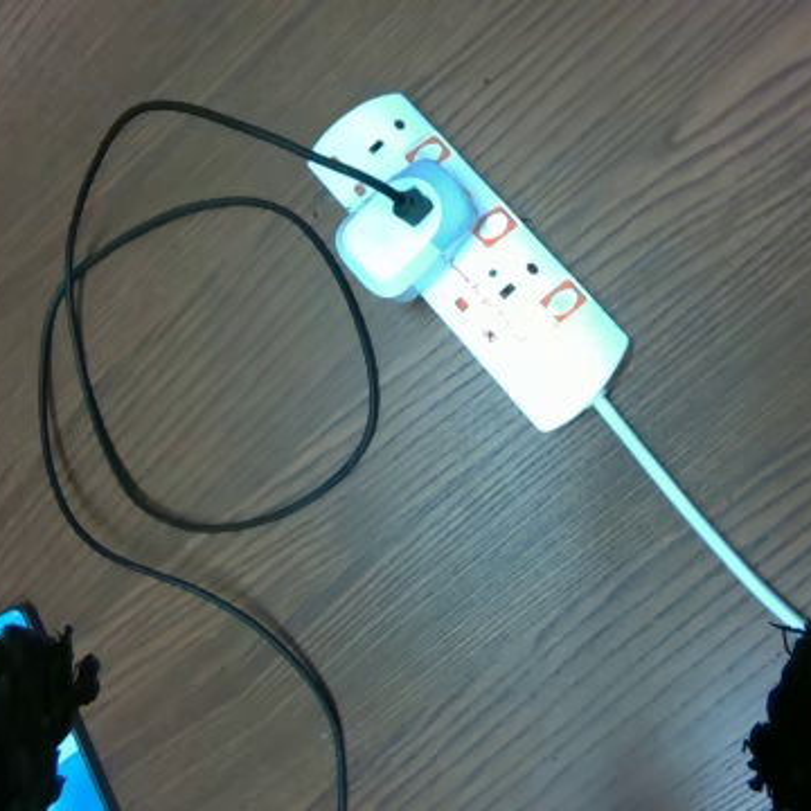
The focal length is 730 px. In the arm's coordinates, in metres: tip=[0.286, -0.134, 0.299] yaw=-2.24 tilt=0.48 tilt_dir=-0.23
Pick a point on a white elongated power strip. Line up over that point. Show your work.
White elongated power strip: pixel (544, 339)
Going straight down, the gripper lands at: (555, 466)
Gap right in the picture ≈ -0.005 m
Gap up in the picture ≈ 0.067 m
Picture right, in the arm's axes = (cos(yaw), sin(yaw)) = (cos(-2.24), sin(-2.24)) = (-0.620, -0.784)
Picture up, in the arm's axes = (-sin(yaw), cos(yaw)) = (0.784, -0.620)
Move = gap right × picture right + gap up × picture up = -0.005 × (-0.620, -0.784) + 0.067 × (0.784, -0.620) = (0.056, -0.038) m
Target = tip + move = (0.286, -0.134) + (0.056, -0.038) = (0.342, -0.172) m
Distance to move = √(0.056² + (-0.038)²) = 0.068 m
Lined up already (within 0.02 m)? 0.068 ≥ 0.02, so no
